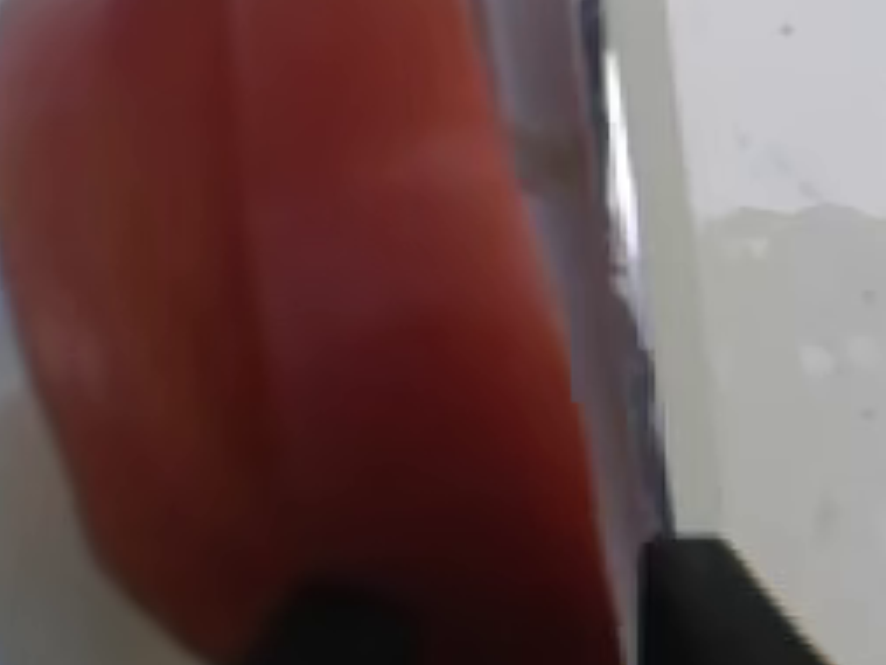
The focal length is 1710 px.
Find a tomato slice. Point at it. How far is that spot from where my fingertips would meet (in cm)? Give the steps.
Where the fingertips would meet: at (533, 659), depth: about 12.1 cm
Tomato slice: at (418, 355), depth: about 9.8 cm
Ahead = object depth - fingertip depth = 9.8 - 12.1 = -2.3 cm
Right of the fingertips: about -0.7 cm
Down from the fingertips: about -2.3 cm
Total distance = sqrt(ahead^2 + right^2 + down^2) = sqrt((-2.3)^2 + (-0.7)^2 + (-2.3)^2) = 3.3 cm
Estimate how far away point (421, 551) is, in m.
0.103
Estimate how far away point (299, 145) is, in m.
0.099
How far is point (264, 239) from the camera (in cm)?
9.8
